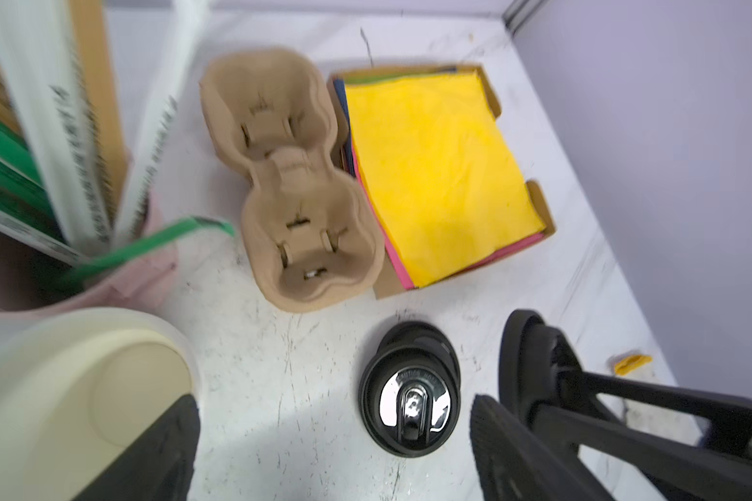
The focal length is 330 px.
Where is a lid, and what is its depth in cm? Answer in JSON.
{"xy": [411, 379], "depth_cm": 27.4}
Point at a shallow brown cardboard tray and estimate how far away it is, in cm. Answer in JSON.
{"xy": [388, 287], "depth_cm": 29.1}
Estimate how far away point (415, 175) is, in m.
0.324
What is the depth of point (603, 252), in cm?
45.8
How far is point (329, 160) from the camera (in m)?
0.281
